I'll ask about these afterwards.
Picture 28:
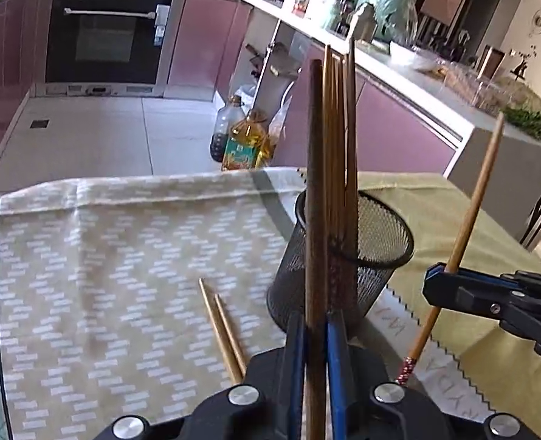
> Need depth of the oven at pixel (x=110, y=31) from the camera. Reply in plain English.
About 74.8 inches.
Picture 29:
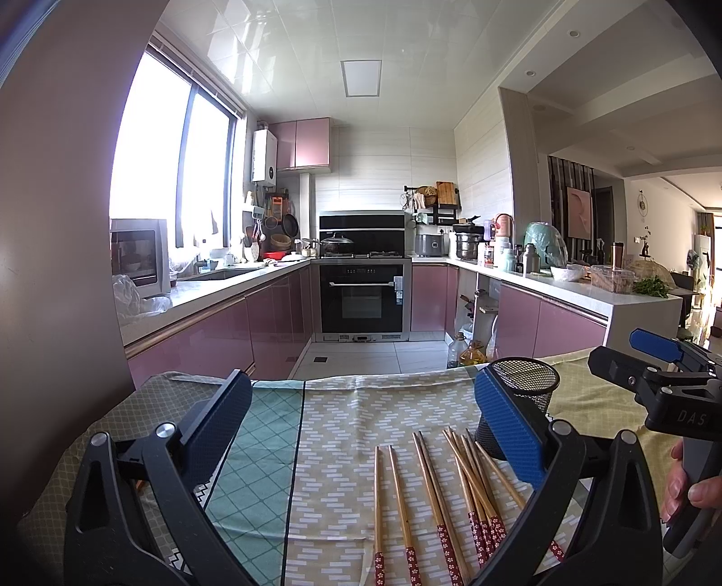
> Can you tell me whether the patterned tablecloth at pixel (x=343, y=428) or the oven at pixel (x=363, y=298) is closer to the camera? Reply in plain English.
The patterned tablecloth is closer.
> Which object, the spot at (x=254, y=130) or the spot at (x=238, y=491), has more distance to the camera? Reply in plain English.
The spot at (x=254, y=130) is deeper.
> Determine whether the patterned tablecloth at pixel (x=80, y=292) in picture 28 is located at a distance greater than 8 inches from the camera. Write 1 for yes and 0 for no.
1
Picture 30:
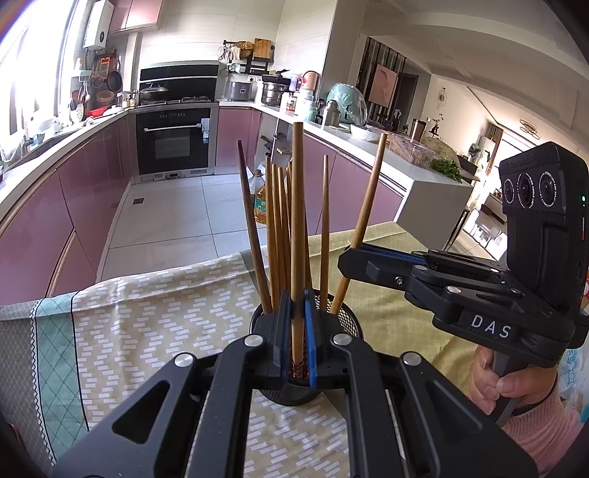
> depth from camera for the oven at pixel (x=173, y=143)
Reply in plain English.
I'd say 71.5 inches.
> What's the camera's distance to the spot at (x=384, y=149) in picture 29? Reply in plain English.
Roughly 108.5 inches from the viewpoint.
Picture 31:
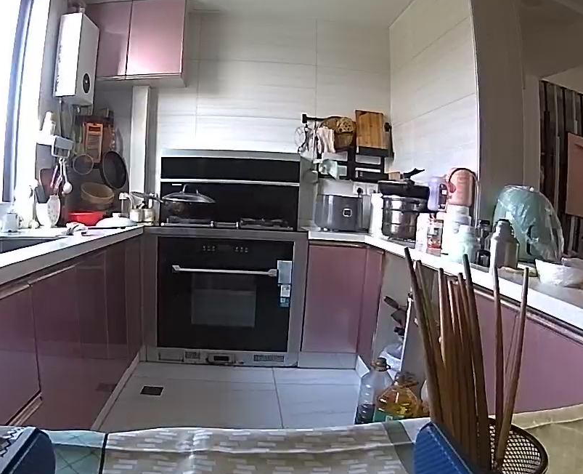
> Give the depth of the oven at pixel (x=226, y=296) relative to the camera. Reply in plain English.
I'd say 95.5 inches.
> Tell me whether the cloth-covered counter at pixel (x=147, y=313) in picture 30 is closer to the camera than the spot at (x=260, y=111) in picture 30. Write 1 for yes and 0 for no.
1
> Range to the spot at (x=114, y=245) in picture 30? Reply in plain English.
Looks like 46.5 inches.
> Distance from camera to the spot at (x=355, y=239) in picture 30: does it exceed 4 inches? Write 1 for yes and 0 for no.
1
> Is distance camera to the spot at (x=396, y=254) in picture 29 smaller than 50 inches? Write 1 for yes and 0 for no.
0
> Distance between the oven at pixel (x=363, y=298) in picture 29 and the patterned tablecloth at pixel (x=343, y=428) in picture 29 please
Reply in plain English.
It comes to 86.0 inches.
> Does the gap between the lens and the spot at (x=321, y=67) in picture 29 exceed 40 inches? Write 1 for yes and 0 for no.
1
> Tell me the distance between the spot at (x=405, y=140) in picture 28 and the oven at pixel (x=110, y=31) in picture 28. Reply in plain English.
Roughly 74.4 inches in a straight line.
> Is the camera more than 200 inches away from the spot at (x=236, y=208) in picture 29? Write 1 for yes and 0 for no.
0
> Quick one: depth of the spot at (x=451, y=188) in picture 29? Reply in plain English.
Depth: 109.6 inches.
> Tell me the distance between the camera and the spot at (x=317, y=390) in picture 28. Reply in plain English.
4.4 inches or so.
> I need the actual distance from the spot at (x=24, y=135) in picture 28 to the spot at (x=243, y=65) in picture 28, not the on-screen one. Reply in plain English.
Roughly 50.3 inches.
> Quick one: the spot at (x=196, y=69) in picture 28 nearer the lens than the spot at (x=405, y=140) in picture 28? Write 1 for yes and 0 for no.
0
